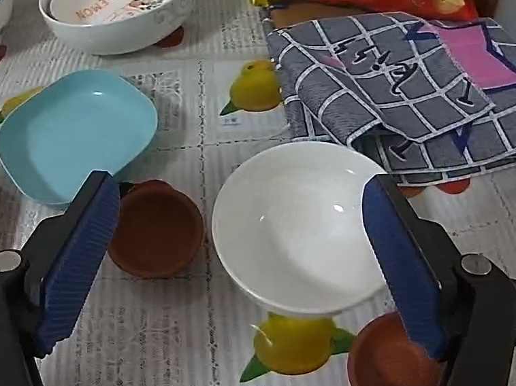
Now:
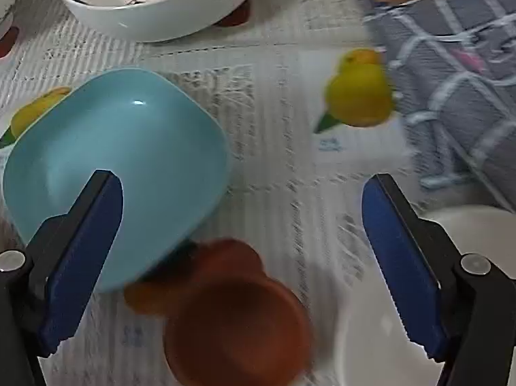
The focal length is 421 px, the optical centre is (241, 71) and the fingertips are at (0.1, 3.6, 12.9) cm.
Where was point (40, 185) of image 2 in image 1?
[24, 151]
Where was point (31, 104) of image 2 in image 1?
[17, 96]
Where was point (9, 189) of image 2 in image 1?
[1, 148]
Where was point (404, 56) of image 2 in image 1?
[281, 59]
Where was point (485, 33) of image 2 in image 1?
[348, 44]
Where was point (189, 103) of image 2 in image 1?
[135, 92]
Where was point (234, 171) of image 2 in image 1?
[161, 138]
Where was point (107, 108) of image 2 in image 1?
[75, 97]
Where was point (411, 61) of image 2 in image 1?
[286, 61]
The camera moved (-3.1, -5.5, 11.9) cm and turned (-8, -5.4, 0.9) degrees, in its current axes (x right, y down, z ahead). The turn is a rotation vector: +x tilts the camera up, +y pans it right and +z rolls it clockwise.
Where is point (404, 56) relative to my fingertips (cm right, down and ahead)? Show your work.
Same point in image 1: (281, 59)
Lens distortion: too large to triangulate
Depth ≈ 25.1 cm
Right of the camera ≈ 10.2 cm
Down from the camera ≈ -0.9 cm
Offset = (right, down, depth) - fingertips = (10.2, -0.9, 25.1) - (0.1, 3.6, 12.9) = (10.1, -4.5, 12.2) cm
Between the fingers? no
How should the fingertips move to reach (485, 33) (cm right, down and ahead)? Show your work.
Same point in image 1: (348, 44)
Lens distortion: too large to triangulate
Depth ≈ 25.7 cm
Right of the camera ≈ 16.9 cm
Down from the camera ≈ -2.6 cm
Offset = (right, down, depth) - fingertips = (16.9, -2.6, 25.7) - (0.1, 3.6, 12.9) = (16.8, -6.2, 12.8) cm
Between the fingers? no
